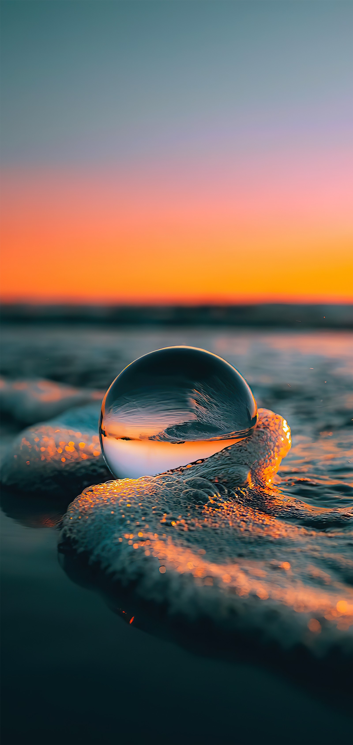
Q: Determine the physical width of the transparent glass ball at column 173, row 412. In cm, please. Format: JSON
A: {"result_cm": 7.9}
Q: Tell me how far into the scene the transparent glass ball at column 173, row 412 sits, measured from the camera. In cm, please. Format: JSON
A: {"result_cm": 30.6}
